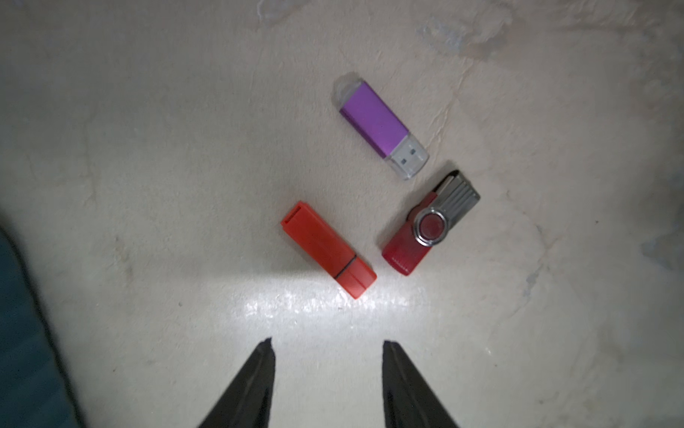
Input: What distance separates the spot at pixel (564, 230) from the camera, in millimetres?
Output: 143 millimetres
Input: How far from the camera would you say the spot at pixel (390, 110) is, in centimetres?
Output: 11.6 centimetres
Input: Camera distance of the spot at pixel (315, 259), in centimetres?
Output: 12.4 centimetres
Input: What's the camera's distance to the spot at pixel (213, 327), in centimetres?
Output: 13.1 centimetres
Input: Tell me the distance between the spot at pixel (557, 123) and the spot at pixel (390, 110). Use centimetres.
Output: 8.7 centimetres
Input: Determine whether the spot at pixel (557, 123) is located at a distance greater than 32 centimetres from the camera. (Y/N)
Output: N
